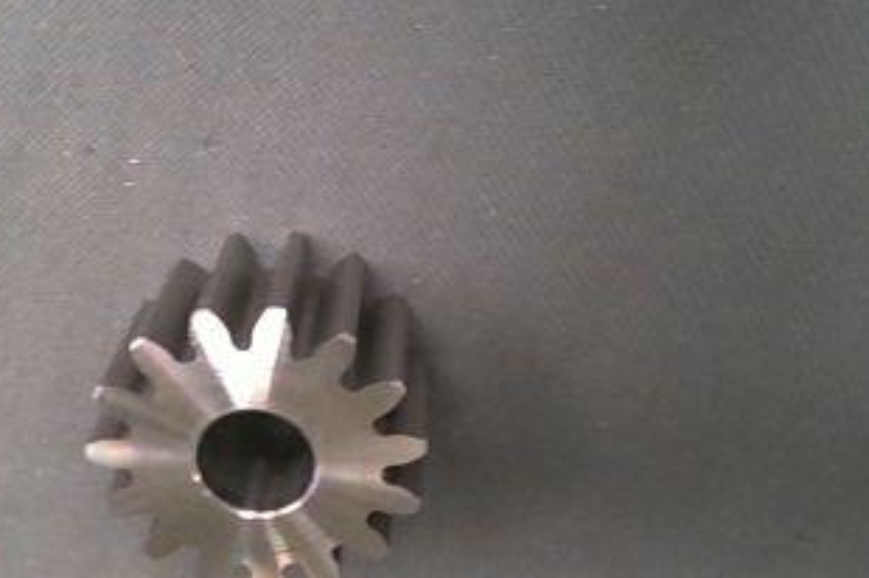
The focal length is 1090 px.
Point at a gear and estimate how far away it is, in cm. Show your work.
Pixel: (262, 427)
Edges: (105, 416), (421, 416)
Apparent span = 421 − 105 = 316 px
Physical span ≈ 3.9 cm
Depth = focal length × physical span / apparent span = 1090 × 3.9 / 316 = 13.5 cm
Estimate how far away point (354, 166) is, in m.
0.140
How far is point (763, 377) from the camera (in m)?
0.152
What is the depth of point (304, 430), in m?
0.131
